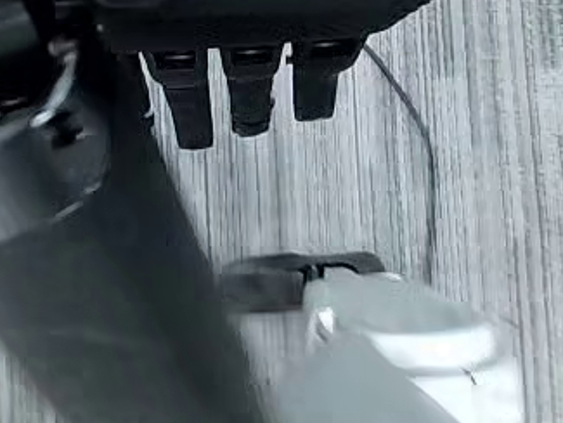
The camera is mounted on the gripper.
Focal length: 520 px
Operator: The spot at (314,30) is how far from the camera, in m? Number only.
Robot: 0.073
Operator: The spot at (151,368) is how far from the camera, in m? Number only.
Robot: 0.086
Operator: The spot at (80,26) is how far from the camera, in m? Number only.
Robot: 0.061
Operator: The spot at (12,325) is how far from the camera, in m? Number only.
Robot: 0.073
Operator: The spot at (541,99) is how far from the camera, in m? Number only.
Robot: 0.617
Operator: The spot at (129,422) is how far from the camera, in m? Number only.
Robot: 0.093
